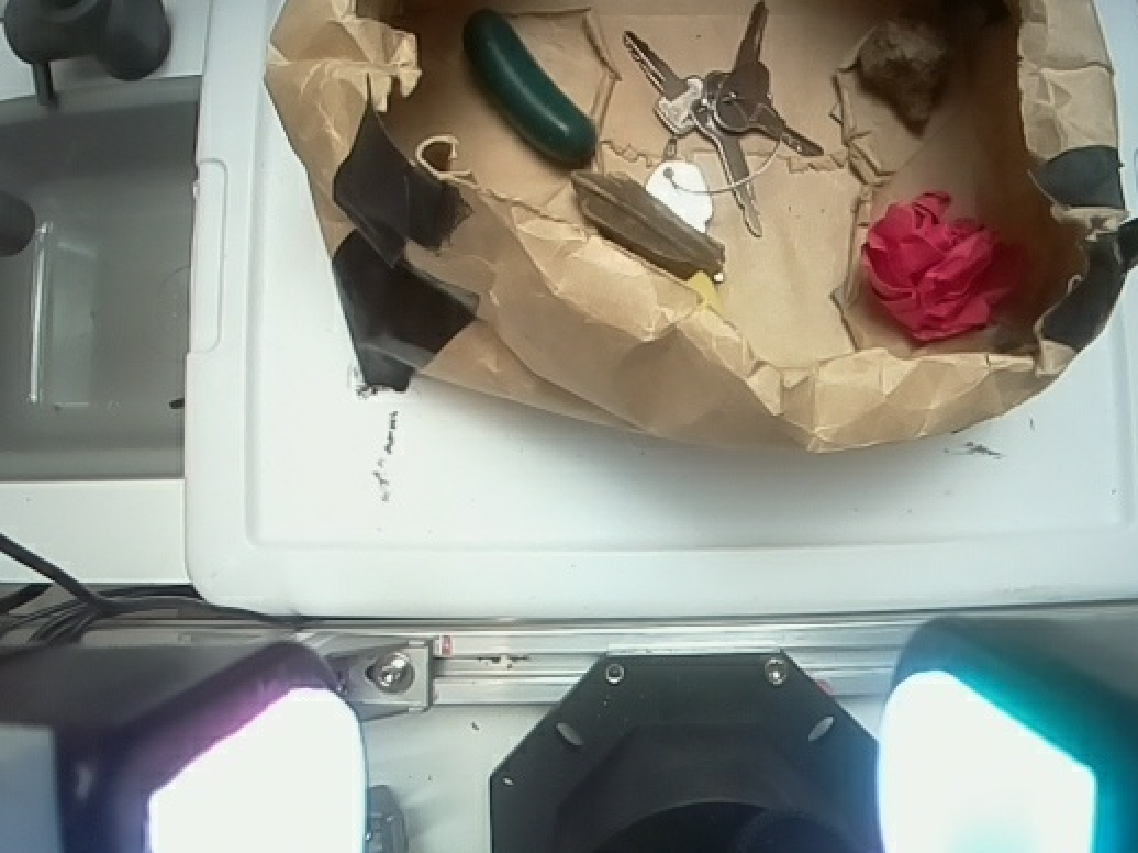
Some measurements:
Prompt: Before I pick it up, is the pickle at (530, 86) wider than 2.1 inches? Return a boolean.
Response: false

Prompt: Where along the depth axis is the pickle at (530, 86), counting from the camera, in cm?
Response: 27.8 centimeters

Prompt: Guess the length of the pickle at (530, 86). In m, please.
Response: 0.075 meters

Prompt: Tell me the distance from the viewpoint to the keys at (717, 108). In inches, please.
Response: 11.7 inches

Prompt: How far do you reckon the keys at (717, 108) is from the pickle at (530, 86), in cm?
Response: 7.8 centimeters

